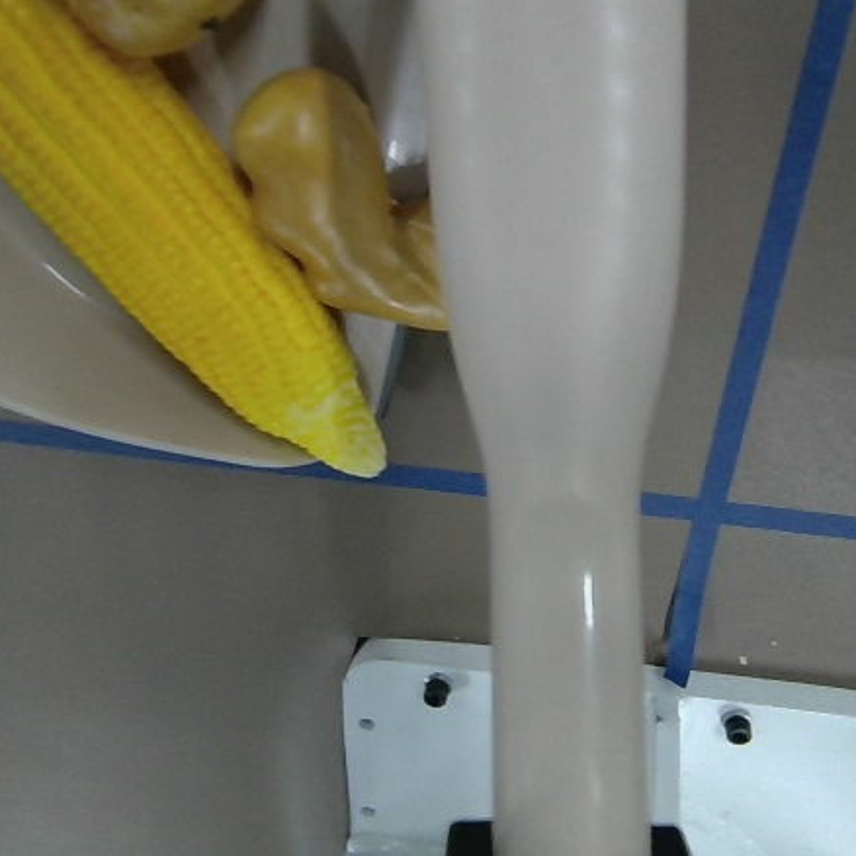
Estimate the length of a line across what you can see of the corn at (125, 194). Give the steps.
True size ≈ 4.8 cm
Opposite edges: (68, 245), (201, 128)
Size in the image = √((201 − 68)² + (245 − 128)²) = 177 px
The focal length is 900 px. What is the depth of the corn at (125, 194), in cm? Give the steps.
Distance from the camera = focal length × true size ÷ size in the image = 900 × 4.8 ÷ 177 = 24.4 cm
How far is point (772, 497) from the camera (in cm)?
32.1
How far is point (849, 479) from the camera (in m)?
0.31
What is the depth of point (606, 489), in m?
0.12
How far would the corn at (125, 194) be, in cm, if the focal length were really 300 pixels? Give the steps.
Distance from the camera = focal length × true size ÷ size in the image = 300 × 4.8 ÷ 177 = 8.1 cm
